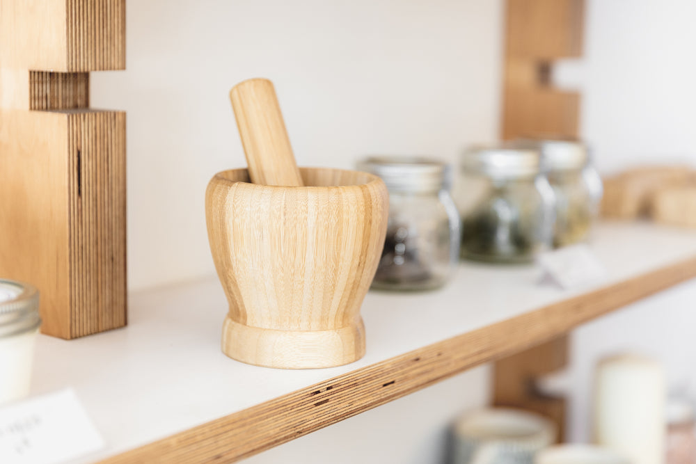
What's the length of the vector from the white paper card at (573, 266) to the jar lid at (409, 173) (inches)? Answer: 6.4
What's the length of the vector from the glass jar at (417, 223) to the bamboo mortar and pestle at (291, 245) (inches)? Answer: 9.3
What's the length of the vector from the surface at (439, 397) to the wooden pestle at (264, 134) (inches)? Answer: 19.4
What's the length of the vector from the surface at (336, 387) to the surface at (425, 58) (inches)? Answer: 18.6
